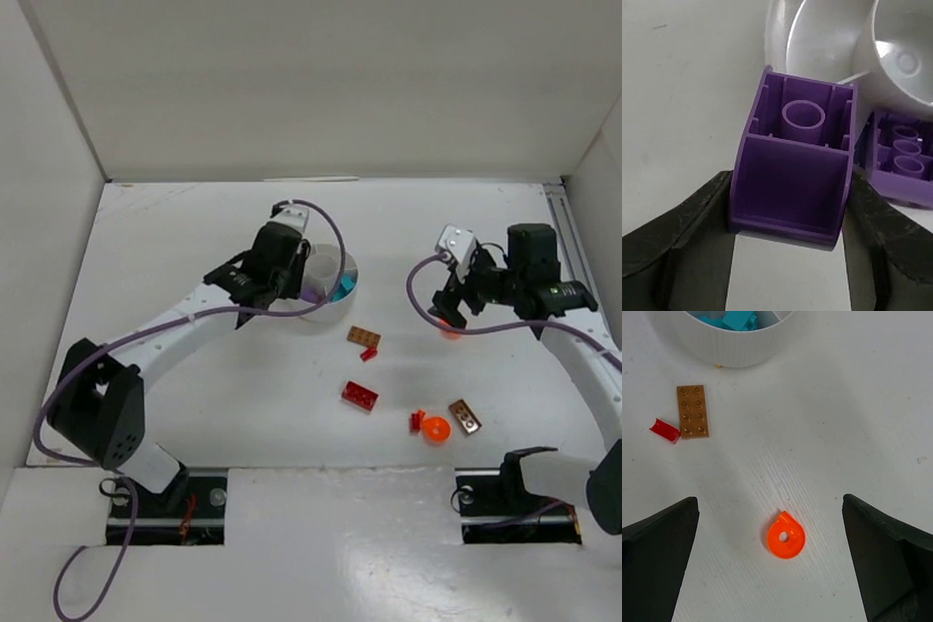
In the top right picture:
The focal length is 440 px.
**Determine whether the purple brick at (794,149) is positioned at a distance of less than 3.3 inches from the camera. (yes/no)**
No.

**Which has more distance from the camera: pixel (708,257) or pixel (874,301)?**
Pixel (708,257) is further away.

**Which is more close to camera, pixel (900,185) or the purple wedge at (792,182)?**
Looks like the purple wedge at (792,182).

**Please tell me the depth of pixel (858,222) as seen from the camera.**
I'd say 4.0 inches.

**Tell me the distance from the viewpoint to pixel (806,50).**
About 10.5 inches.

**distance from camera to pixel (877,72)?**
6.5 inches, roughly.

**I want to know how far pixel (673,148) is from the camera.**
Depth: 11.4 inches.

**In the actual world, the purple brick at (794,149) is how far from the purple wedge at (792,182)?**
My estimate is 0.4 inches.

